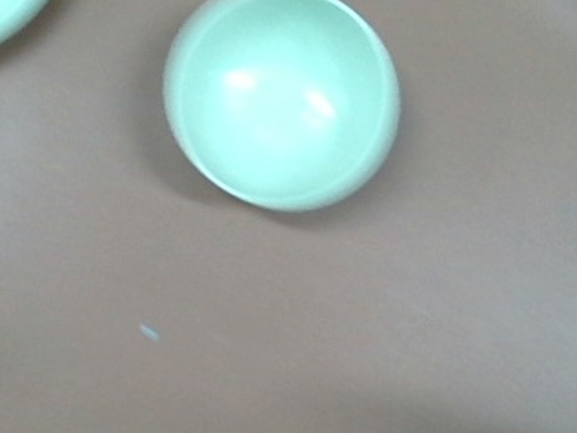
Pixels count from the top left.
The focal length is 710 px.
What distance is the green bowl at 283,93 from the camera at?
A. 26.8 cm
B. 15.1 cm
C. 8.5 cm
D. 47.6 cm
D

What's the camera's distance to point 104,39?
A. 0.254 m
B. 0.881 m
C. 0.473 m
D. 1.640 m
C

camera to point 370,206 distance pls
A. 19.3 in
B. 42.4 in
A

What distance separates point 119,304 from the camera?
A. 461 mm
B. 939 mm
A

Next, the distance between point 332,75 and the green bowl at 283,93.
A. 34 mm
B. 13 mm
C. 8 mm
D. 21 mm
A

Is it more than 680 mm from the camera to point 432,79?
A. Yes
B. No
B

